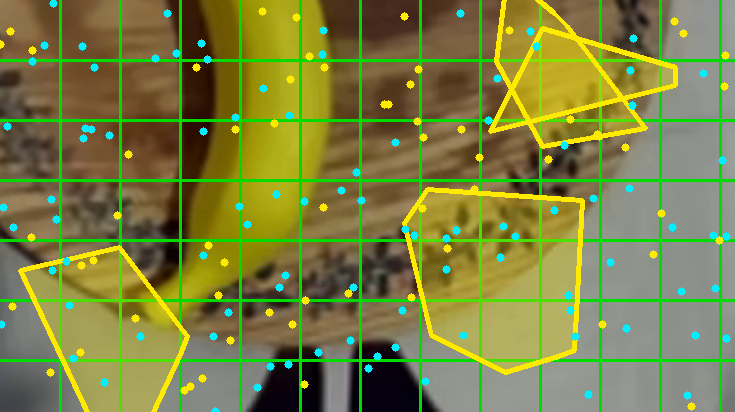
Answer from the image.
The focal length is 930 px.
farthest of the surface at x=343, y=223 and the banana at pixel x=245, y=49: surface at x=343, y=223
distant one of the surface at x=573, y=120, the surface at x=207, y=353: surface at x=573, y=120
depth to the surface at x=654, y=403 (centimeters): 40
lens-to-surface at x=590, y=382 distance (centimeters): 38
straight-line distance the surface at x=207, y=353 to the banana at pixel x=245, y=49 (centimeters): 10
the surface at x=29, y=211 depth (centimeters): 26
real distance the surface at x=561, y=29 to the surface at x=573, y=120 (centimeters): 4
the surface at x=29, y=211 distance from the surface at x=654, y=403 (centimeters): 28
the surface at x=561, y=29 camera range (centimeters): 36
